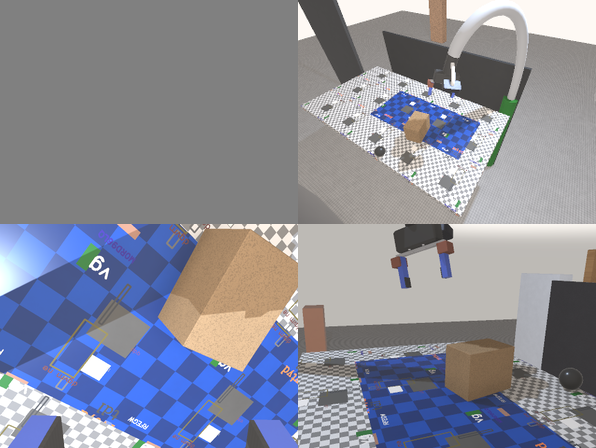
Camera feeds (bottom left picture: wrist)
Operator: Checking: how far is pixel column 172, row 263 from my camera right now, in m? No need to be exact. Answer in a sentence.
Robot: From the lens, pixel column 172, row 263 is about 0.31 m away.
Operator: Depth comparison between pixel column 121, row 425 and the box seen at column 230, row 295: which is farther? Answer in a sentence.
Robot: Of the two, pixel column 121, row 425 and the box seen at column 230, row 295, the farther is pixel column 121, row 425.
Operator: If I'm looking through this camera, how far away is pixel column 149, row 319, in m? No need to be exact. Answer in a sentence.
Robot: Pixel column 149, row 319 has a depth from the camera of 0.33 m.
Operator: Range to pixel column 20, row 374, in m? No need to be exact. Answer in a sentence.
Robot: Looking through the camera, pixel column 20, row 374 is about 0.32 m away.
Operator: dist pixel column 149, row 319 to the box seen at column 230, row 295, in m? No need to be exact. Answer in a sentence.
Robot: The vector from pixel column 149, row 319 to the box seen at column 230, row 295 has a length of 0.12 m.
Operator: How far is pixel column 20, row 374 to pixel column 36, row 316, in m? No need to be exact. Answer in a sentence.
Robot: From pixel column 20, row 374 to pixel column 36, row 316 it is 0.08 m.
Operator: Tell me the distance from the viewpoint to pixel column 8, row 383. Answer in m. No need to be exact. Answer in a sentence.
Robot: The scene depth at pixel column 8, row 383 is 0.32 m.
